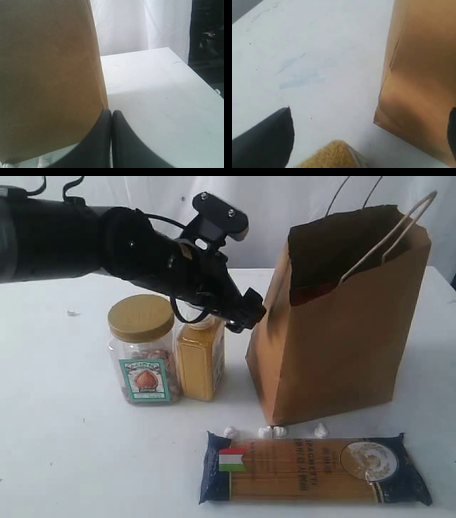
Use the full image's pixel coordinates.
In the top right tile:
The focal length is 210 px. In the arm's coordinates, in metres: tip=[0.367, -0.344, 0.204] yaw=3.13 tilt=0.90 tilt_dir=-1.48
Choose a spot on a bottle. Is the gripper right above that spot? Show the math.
Bottle: pixel (330, 162)
Where the gripper would land: (387, 163)
Error right in the image: about -0.036 m
Error up in the image: about -0.013 m
Image right, in the arm's axes = (cos(yaw), sin(yaw)) = (cos(3.13), sin(3.13)) = (-1.000, 0.012)
Image up, in the arm's axes = (-sin(yaw), cos(yaw)) = (-0.012, -1.000)
Move = error right * image right + error up * image up = -0.036 * (-1.000, 0.012) + (-0.013) * (-0.012, -1.000) = (0.036, 0.013) m
New position = tip + move = (0.367, -0.344) + (0.036, 0.013) = (0.403, -0.331) m
Length of the move = sqrt(0.036^2 + 0.013^2) = 0.038 m
Lined up (within 0.02 m)? 0.038 >= 0.02, so no
